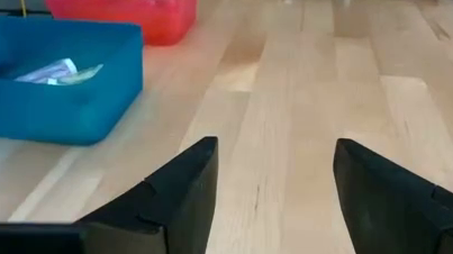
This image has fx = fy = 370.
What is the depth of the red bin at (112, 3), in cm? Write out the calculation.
Physical span ≈ 19.5 cm
Opposite edges: (47, 5), (195, 8)
Span in the image = √((195 - 47)² + (8 - 5)²) = 148 px
Depth = focal length × physical span / span in the image = 370 × 19.5 / 148 = 48.8 cm
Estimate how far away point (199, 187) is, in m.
0.08
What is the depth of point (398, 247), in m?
0.07
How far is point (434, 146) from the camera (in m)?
0.31
